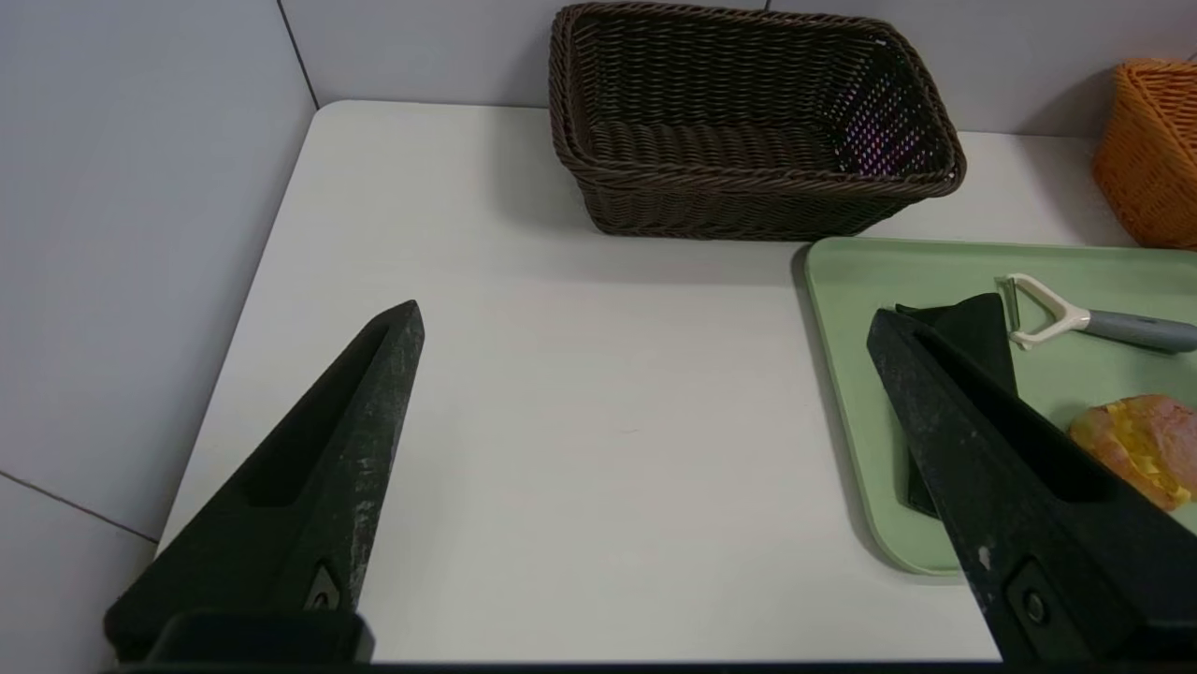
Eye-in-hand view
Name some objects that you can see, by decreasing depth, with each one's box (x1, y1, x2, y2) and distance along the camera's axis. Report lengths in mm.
dark brown wicker basket: [550, 3, 965, 241]; 559 mm
orange wicker basket: [1093, 59, 1197, 250]; 512 mm
green tray: [806, 239, 1197, 575]; 486 mm
peeler with gray handle: [999, 273, 1197, 353]; 454 mm
black cloth: [895, 293, 1017, 519]; 423 mm
bread bun: [1070, 395, 1197, 511]; 368 mm

